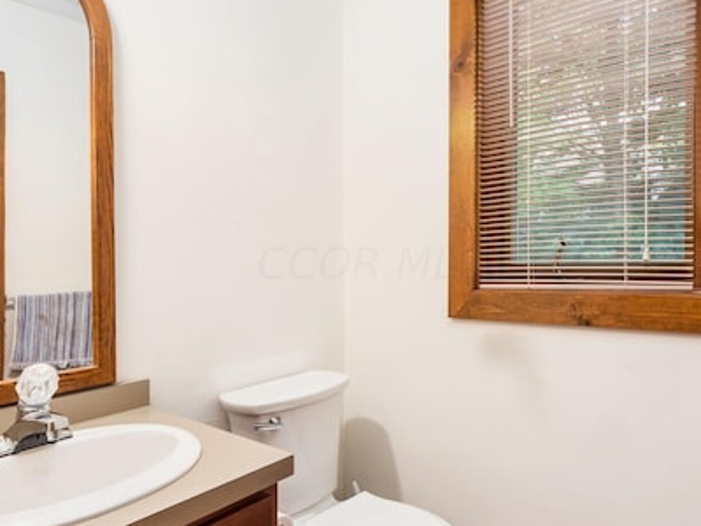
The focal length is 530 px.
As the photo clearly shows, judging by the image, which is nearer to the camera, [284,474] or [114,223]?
[284,474]

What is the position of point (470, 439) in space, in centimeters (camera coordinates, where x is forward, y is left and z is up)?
(170, -39, -57)

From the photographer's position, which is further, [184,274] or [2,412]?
[184,274]

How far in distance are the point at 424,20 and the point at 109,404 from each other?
5.02ft

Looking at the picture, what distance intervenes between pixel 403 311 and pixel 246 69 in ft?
3.15

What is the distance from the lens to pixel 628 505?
4.56 feet

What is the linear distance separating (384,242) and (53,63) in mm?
1122

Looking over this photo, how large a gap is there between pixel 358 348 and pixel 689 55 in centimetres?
138

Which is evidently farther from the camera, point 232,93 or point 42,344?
point 232,93

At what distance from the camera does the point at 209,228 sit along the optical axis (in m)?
1.59

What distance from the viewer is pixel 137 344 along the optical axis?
143 centimetres

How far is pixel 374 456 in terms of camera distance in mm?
1961

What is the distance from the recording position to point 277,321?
5.83 feet

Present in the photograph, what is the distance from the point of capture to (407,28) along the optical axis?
72.3 inches

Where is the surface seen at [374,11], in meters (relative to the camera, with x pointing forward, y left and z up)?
(1.94, -0.09, 0.93)

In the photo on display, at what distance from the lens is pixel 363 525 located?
144 centimetres

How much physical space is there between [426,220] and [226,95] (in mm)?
756

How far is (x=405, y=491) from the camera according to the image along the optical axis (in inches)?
73.6

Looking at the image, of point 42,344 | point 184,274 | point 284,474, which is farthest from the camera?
point 184,274

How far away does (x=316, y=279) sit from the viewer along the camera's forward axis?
6.32 feet

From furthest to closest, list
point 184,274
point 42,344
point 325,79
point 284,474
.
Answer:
point 325,79, point 184,274, point 42,344, point 284,474

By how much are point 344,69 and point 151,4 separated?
773 mm

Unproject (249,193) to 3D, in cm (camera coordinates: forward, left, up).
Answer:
(169, 32, 22)
